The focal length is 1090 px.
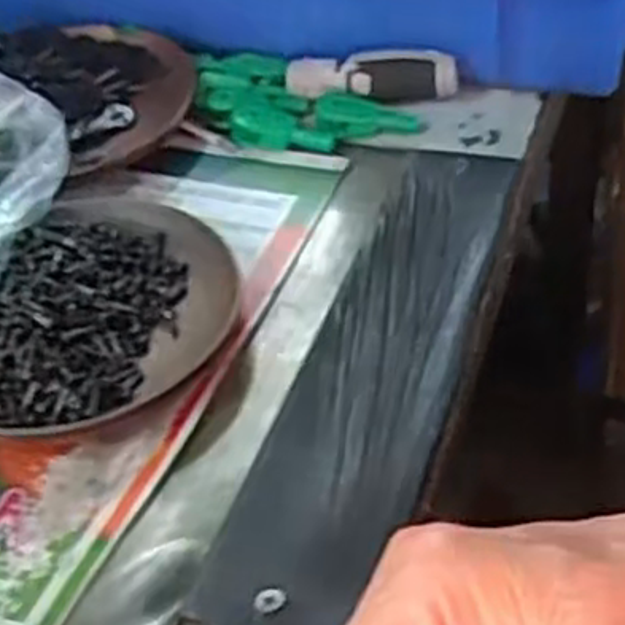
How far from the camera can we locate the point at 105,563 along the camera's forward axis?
0.318 metres

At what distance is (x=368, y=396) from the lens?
0.353 m

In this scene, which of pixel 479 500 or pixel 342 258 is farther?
pixel 479 500

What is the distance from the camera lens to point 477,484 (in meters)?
1.016

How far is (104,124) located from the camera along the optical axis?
487mm

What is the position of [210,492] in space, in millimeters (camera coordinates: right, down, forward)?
(-30, 54, 336)

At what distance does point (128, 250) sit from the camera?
1.342ft

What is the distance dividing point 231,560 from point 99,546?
4.4 cm

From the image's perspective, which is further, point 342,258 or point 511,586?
point 342,258

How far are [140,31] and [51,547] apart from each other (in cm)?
28.9

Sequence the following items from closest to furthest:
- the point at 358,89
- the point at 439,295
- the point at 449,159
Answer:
the point at 439,295
the point at 449,159
the point at 358,89

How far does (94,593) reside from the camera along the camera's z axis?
0.311 meters

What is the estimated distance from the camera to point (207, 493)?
0.335m

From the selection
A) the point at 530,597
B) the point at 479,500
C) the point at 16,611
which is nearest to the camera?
the point at 530,597

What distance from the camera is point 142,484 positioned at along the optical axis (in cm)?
33.9

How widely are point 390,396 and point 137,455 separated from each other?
0.082m

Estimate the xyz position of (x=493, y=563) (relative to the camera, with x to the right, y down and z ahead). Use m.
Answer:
(0.039, 0.054, 0.239)

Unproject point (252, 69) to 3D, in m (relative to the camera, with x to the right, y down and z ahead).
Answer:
(-0.029, -0.117, 0.518)

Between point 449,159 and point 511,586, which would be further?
point 449,159

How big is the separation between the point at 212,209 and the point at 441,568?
241 millimetres

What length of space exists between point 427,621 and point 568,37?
1.009 feet

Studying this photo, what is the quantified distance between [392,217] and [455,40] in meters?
0.112

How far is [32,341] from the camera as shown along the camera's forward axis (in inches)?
14.24
